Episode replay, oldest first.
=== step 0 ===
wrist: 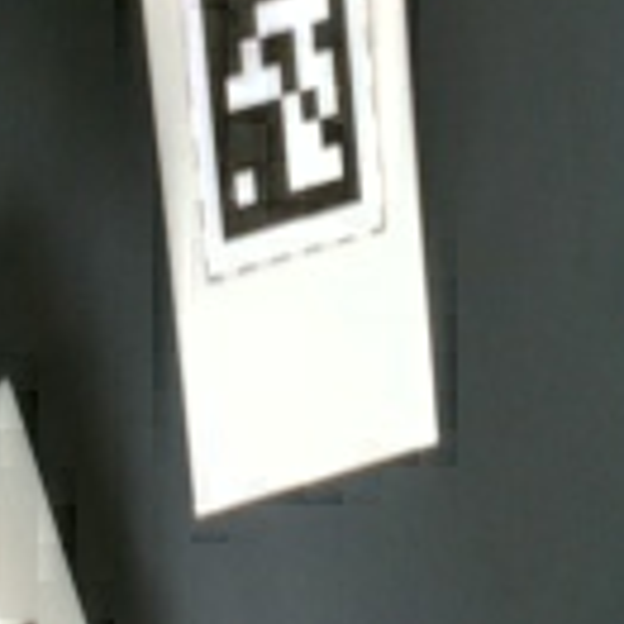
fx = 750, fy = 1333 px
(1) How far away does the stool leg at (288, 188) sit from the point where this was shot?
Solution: 10.7 centimetres
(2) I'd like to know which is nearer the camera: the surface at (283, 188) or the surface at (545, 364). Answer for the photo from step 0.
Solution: the surface at (283, 188)
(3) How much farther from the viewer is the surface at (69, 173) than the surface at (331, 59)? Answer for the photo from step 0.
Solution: 3.1 centimetres
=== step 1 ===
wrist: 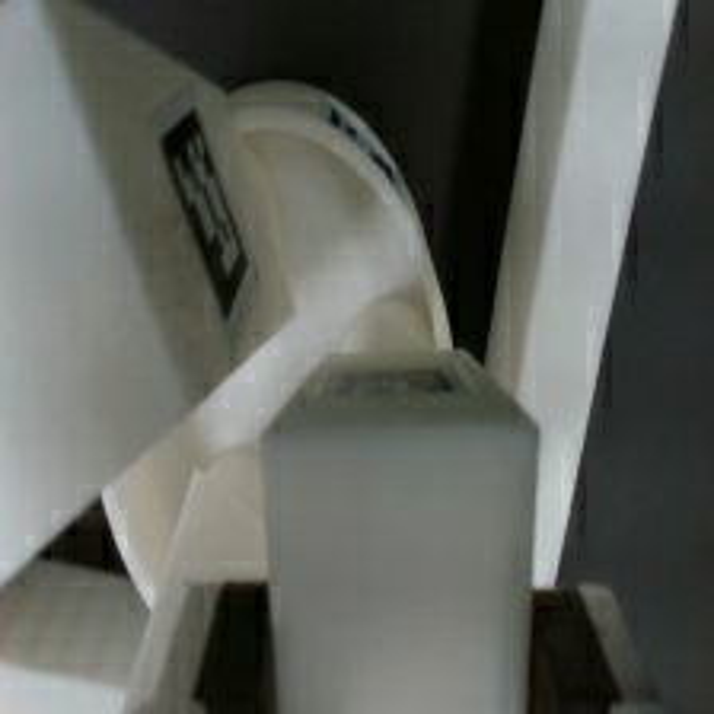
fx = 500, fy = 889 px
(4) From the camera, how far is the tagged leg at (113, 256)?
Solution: 6.0 centimetres
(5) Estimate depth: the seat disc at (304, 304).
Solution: 12.4 centimetres
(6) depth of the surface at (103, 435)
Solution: 6.5 centimetres
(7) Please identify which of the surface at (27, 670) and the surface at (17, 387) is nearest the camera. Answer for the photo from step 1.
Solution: the surface at (17, 387)
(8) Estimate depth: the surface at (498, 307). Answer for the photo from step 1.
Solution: 15.0 centimetres
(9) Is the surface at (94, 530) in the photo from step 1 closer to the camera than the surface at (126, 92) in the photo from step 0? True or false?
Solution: false
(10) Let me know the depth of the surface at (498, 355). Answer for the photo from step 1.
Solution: 14.6 centimetres
